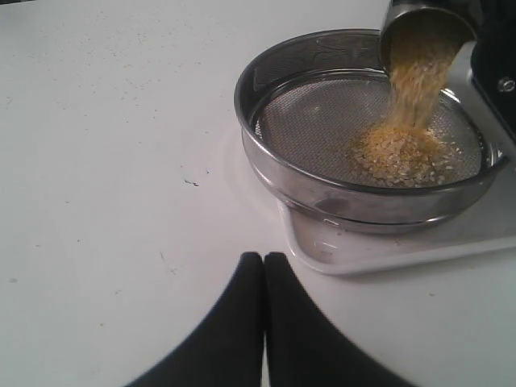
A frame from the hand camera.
(1) From the viewpoint of someone looking back toward the camera, is the white tray at 403,249 on their left or right?
Solution: Left.
(2) To make the centring error on the white tray at 403,249 worse, should the camera be rotated right or left?
Solution: Left.
(3) Suppose an object were set at the exact midpoint of the sieve at 322,189 and the small steel cup at 419,24. Would it show up right of the sieve at 322,189 in the image?
Solution: Yes.
